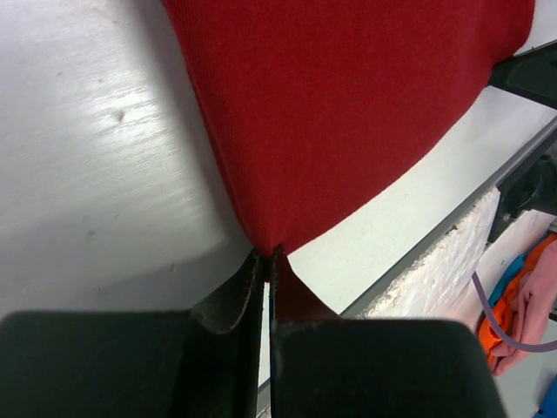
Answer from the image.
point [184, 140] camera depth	11 centimeters
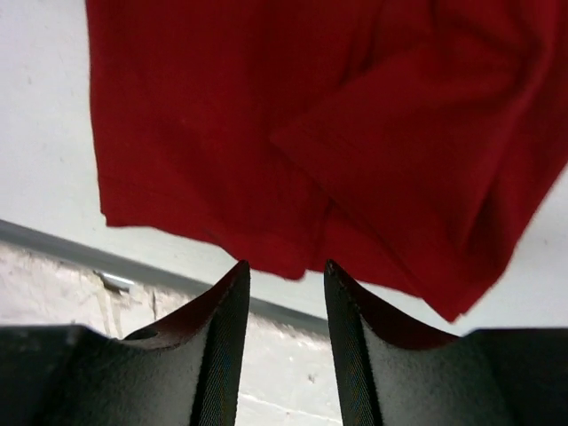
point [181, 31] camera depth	15 centimeters
